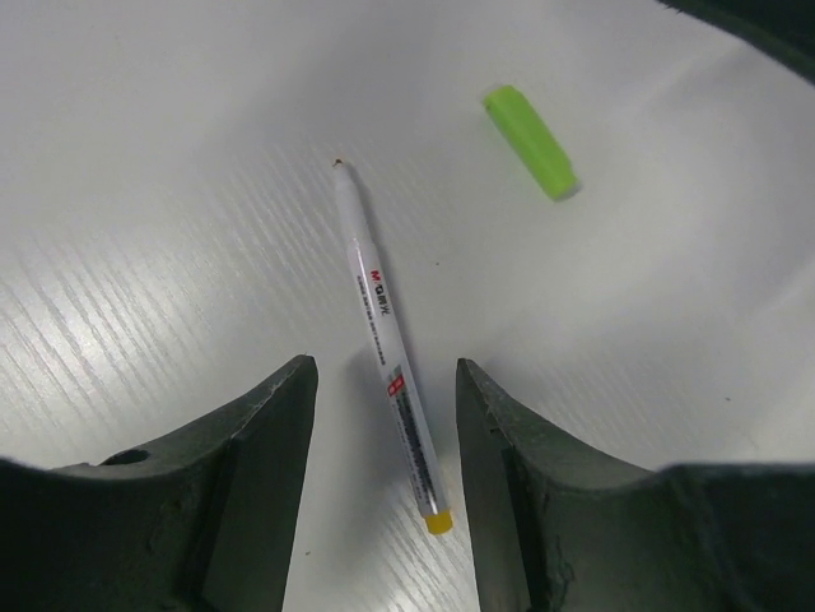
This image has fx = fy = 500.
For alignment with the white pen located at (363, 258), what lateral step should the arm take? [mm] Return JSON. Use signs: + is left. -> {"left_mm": 16}
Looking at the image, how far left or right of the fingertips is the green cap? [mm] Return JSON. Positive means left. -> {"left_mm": -34}
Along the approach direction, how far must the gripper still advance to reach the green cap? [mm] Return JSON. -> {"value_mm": 81}
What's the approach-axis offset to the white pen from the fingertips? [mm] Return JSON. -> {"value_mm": 41}
